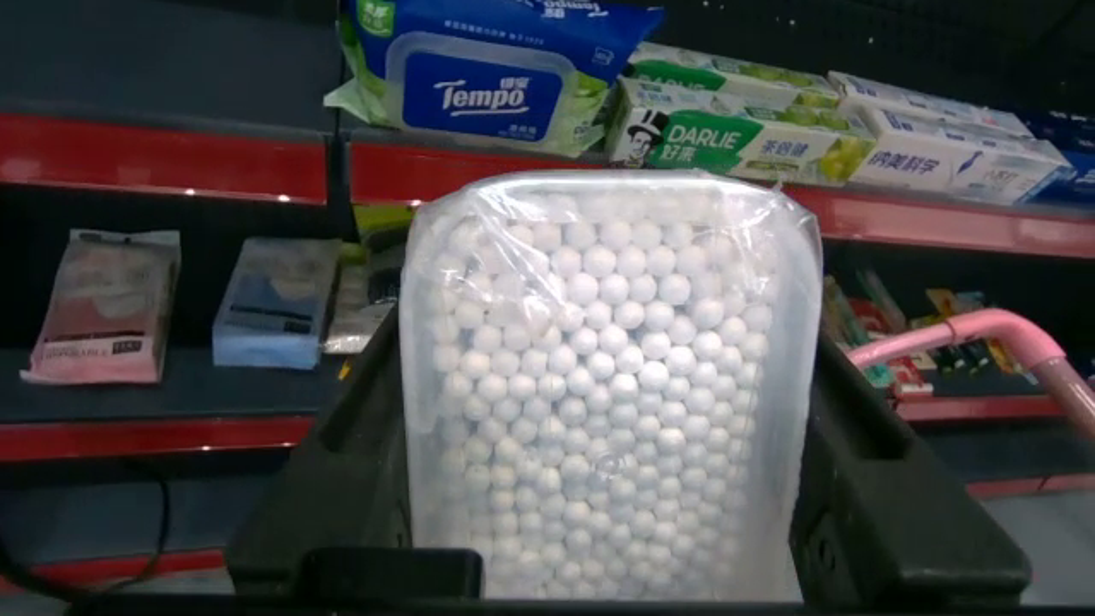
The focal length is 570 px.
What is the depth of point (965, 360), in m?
1.011
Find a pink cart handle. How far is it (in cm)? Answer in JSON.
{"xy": [998, 324], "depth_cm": 51.8}
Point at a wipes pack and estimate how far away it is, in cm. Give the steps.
Position in the image: (491, 71)
Edges: (350, 63), (613, 80)
Apparent span = √((613 − 350)² + (80 − 63)²) = 264 px
Physical span ≈ 16.6 cm
Depth = focal length × physical span ÷ apparent span = 570 × 16.6 ÷ 264 = 35.8 cm
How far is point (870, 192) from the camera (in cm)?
50.6
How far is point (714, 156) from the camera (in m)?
0.437
